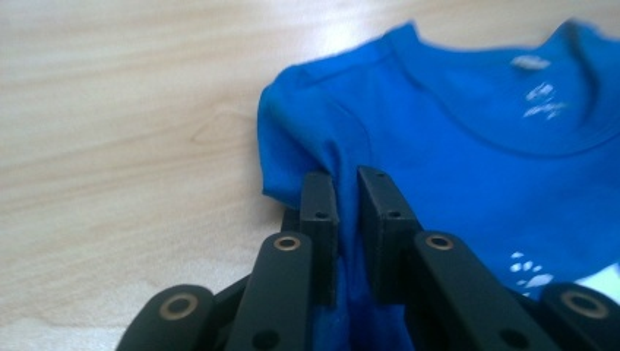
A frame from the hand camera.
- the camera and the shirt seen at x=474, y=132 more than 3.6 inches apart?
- Yes
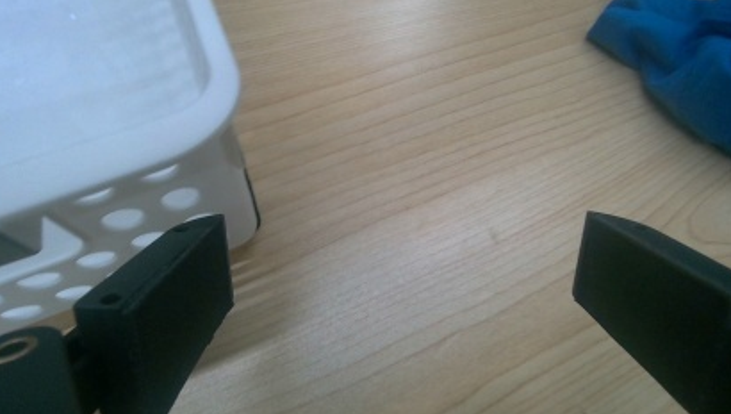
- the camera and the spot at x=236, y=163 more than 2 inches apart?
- Yes
